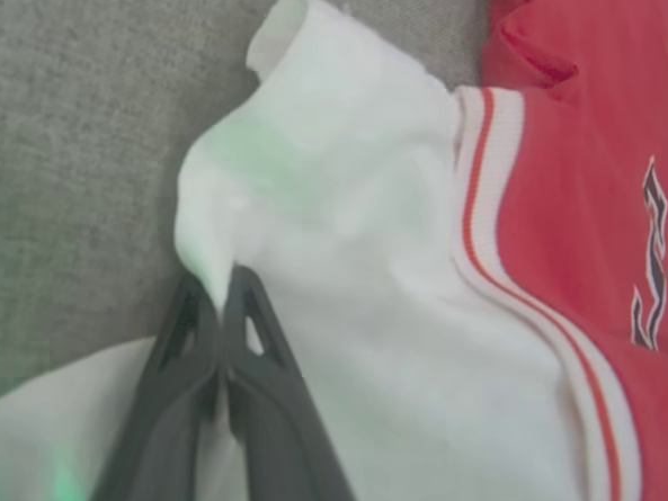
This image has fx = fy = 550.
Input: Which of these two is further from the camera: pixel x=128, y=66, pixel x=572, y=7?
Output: pixel x=572, y=7
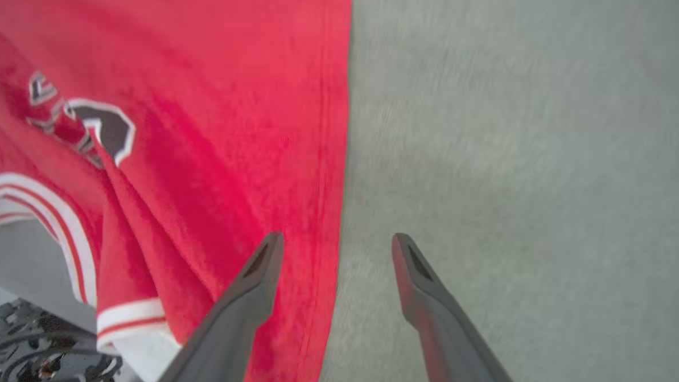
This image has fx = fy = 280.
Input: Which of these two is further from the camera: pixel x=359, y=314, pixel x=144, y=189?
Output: pixel x=359, y=314
